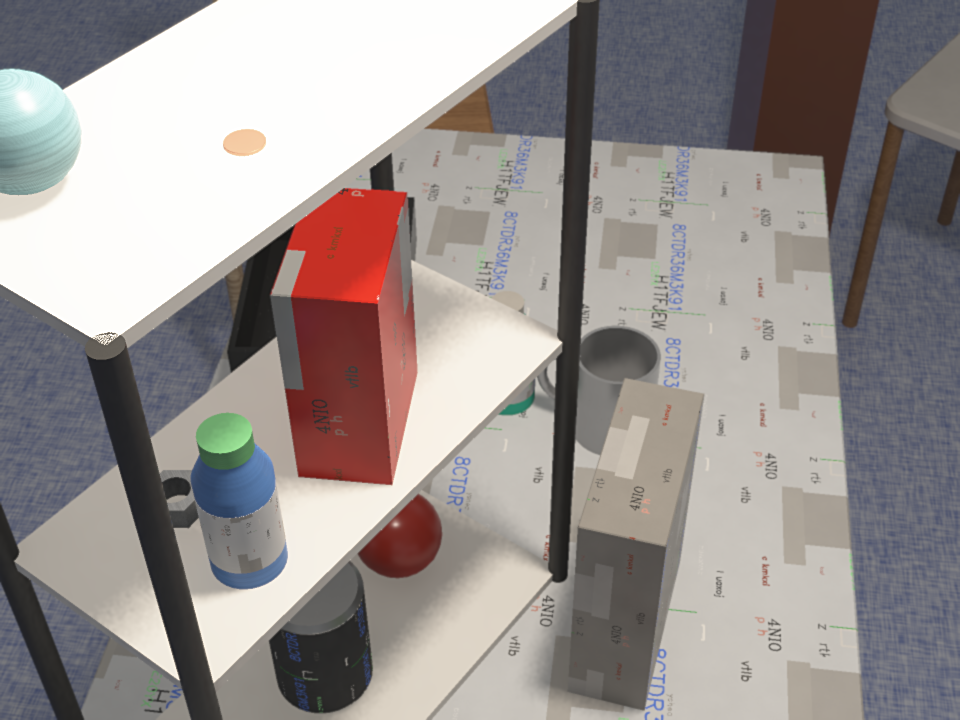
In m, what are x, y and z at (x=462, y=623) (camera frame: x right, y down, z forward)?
(-0.014, 0.210, 1.090)

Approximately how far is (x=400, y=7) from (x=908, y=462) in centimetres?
168.0

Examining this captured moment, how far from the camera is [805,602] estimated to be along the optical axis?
43.78 inches

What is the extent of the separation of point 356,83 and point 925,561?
63.94 inches

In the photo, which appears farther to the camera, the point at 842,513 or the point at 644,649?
the point at 842,513

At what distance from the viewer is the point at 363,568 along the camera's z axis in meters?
1.130

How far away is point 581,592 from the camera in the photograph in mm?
963

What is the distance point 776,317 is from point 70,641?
3.868 ft

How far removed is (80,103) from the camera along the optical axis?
27.36 inches

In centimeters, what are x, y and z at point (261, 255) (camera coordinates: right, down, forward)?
(-22.2, -10.6, 139.2)

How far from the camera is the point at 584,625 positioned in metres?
0.988

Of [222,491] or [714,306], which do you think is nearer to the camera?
[222,491]

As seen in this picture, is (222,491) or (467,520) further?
(467,520)

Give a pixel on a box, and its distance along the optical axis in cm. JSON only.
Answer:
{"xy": [348, 335], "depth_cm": 76.6}

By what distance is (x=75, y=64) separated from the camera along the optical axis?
10.275 ft

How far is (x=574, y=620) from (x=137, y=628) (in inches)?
13.34

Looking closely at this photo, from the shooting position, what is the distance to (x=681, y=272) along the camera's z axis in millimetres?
1414

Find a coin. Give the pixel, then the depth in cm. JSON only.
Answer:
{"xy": [244, 142], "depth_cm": 66.5}

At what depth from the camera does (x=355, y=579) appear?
986mm
